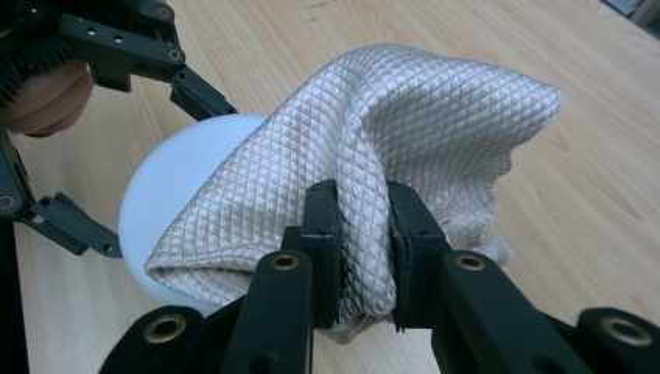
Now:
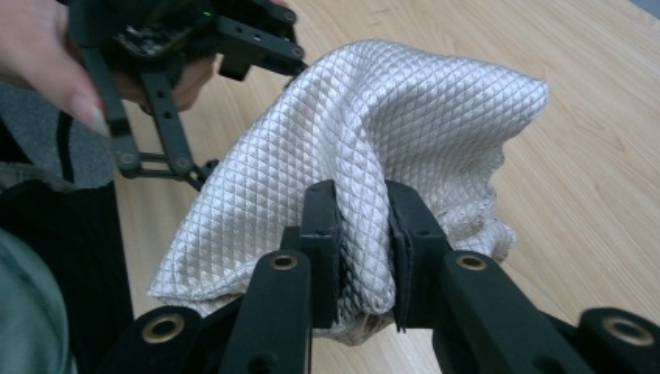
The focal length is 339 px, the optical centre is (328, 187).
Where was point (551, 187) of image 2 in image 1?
hidden
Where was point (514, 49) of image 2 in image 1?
[458, 41]
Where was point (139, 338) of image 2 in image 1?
on the gripper
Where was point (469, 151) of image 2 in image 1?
moved
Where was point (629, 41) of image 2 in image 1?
[575, 29]
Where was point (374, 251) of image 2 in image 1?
moved
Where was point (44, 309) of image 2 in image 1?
out of view
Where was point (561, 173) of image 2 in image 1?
[501, 178]
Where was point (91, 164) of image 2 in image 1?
hidden
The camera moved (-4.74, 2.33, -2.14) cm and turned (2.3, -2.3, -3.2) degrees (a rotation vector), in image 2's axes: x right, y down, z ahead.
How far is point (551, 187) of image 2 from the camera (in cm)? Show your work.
Same point in image 1: hidden, so can't triangulate
Depth by eye ~ 27.3 cm
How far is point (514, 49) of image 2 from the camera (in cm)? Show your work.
Same point in image 1: (458, 41)
Lens distortion: small
With the camera's turn undone = (458, 41) rotated by (-2.3, 2.3, 3.2) degrees = (479, 62)
Disparity in x = 479 - 514 = -35 px
Pixels from centre = 479 - 328 = 151 px
Depth = (focal length * move right - pixels from centre * move ahead) / disparity = (339 * (-4.74) - 151 * (-2.14)) / (-35) = (-1606.86 - (-323.14)) / (-35) = -1283.72 / (-35) = 36.7 cm
